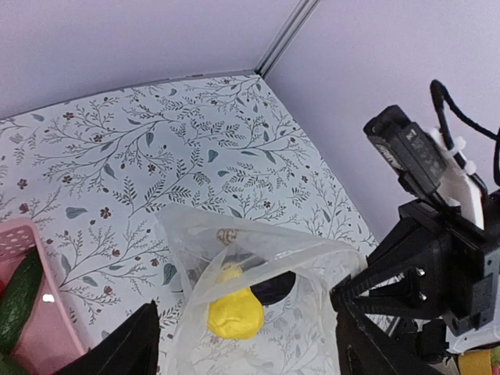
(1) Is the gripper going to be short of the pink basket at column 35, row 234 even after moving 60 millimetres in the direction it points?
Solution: Yes.
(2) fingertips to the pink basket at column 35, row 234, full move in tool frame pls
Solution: Left 222 millimetres, then down 53 millimetres, then forward 107 millimetres.
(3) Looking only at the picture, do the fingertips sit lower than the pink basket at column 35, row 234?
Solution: Yes.
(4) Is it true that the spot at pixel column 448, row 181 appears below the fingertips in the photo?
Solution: No.
